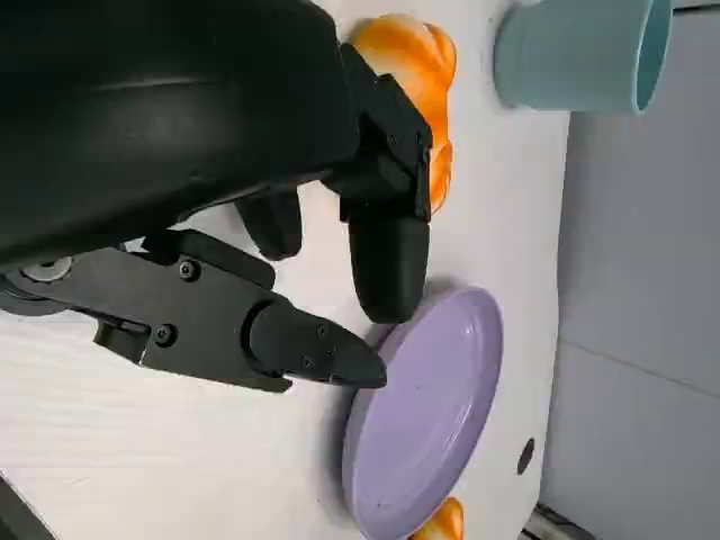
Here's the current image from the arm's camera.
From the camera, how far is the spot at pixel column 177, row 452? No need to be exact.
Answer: About 8 in.
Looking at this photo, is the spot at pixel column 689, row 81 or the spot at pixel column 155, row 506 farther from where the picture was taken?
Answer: I'd go with the spot at pixel column 689, row 81.
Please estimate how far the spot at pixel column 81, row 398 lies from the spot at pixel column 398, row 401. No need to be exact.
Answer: Straight line: 8 in.
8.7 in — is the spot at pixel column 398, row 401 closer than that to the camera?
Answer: No.
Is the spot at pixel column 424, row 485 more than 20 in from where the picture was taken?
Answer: No.
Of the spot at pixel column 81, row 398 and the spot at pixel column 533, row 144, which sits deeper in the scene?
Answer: The spot at pixel column 533, row 144 sits farther back.
